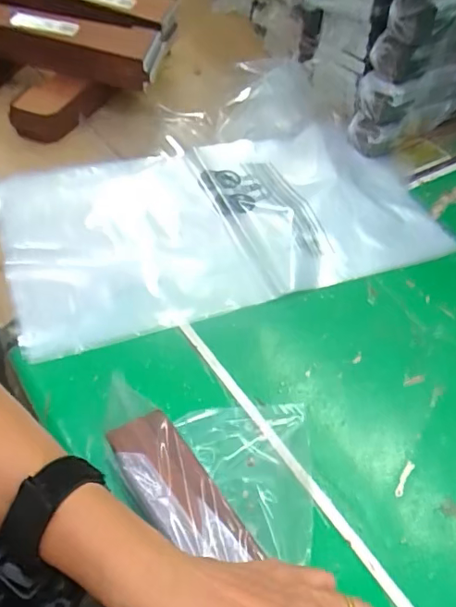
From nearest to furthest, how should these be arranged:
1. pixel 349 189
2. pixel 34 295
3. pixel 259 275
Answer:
1. pixel 34 295
2. pixel 259 275
3. pixel 349 189

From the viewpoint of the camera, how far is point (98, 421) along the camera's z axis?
17.36 inches

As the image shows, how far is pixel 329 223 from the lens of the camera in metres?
0.609

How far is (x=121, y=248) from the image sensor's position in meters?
0.557

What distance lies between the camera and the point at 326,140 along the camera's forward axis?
0.695 meters

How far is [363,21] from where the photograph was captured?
0.643 m

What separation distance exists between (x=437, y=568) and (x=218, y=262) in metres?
0.341

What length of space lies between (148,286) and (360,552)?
0.307m

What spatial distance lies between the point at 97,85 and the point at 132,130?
7.4cm

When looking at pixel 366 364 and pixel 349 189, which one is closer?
pixel 366 364

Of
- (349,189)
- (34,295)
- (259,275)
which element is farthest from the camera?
(349,189)

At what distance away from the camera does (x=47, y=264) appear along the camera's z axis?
53.2cm

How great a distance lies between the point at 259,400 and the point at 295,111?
16.43 inches

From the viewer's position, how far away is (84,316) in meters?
0.501

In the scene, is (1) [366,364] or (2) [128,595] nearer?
(2) [128,595]

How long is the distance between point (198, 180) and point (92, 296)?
216 mm

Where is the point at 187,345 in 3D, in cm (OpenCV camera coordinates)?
(-3.9, 4.1, 50.3)

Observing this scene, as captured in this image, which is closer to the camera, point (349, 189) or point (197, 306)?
point (197, 306)

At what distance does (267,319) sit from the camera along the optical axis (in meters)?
0.522

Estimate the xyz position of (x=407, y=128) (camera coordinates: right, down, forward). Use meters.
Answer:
(0.240, -0.234, 0.711)

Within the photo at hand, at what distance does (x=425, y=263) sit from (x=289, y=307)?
0.176 metres

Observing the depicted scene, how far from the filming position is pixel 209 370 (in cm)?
48.4

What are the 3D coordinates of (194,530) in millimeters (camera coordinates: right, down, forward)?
(-21, 144, 330)
